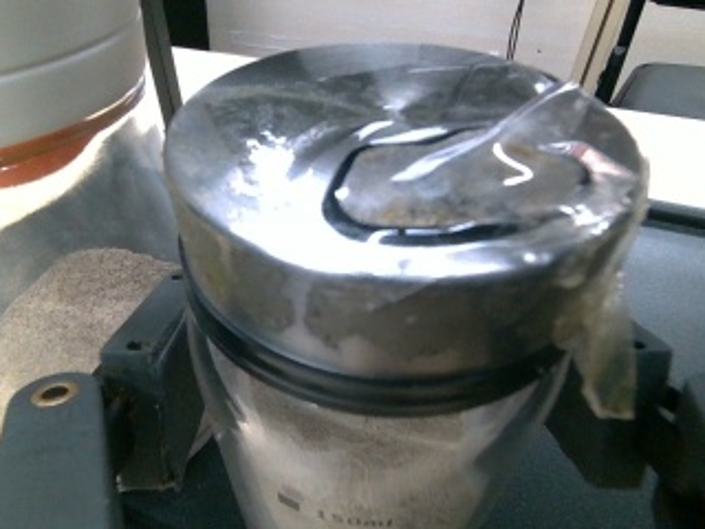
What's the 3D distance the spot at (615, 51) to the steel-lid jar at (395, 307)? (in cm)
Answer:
roughly 102.1 centimeters
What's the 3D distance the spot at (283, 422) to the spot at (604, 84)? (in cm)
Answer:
roughly 104.8 centimeters
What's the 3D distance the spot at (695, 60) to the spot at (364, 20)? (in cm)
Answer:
roughly 90.8 centimeters
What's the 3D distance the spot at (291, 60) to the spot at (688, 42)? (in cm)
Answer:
roughly 157.9 centimeters
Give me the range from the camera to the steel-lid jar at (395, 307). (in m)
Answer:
Estimated at 0.053 meters.
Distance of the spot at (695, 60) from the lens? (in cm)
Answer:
130.3 centimeters, roughly.
